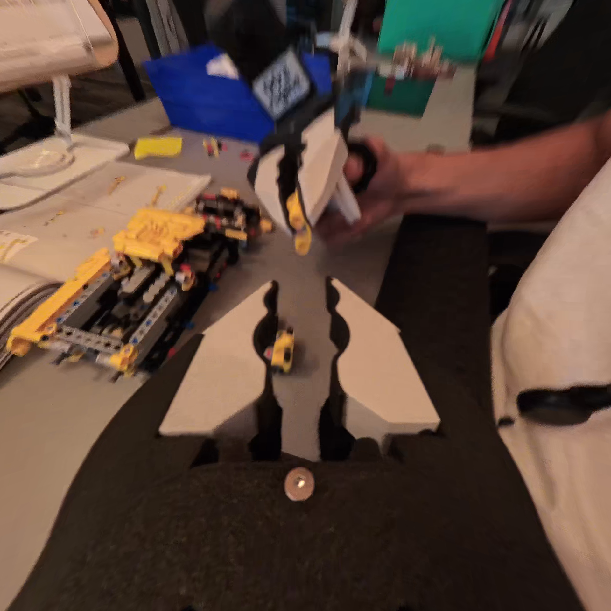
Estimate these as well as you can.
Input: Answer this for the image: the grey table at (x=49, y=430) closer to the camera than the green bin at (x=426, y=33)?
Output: Yes
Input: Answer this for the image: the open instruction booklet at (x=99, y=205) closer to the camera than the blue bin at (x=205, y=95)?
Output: Yes
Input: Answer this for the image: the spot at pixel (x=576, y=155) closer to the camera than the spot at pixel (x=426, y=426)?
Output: No
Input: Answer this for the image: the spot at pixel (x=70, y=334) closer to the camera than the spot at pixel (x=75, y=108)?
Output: Yes
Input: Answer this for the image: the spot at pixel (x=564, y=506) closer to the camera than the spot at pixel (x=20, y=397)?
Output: Yes
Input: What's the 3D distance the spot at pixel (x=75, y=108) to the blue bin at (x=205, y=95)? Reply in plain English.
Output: About 2.840 meters, straight-line.
